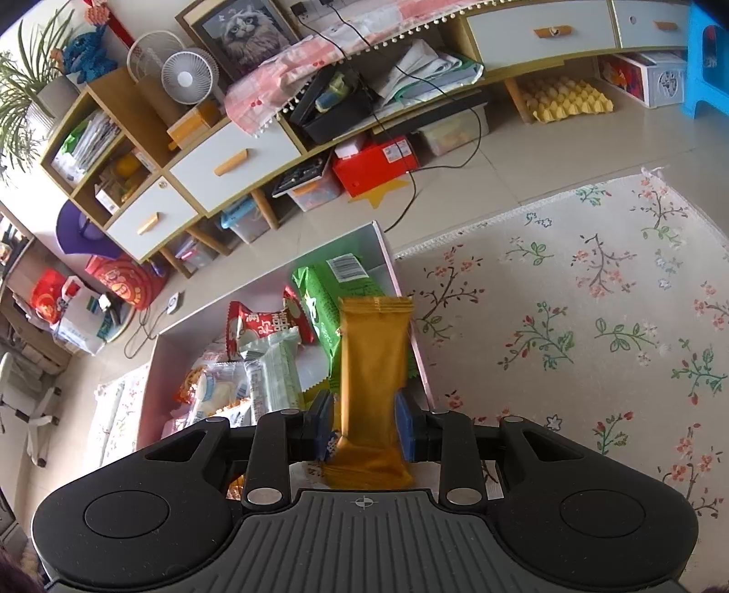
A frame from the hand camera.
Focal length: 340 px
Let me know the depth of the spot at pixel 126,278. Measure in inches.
46.7

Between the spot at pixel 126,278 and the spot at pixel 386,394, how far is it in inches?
57.6

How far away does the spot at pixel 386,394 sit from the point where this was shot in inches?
6.5

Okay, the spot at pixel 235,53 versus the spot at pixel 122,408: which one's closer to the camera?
spot at pixel 122,408

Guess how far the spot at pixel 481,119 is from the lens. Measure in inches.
32.1

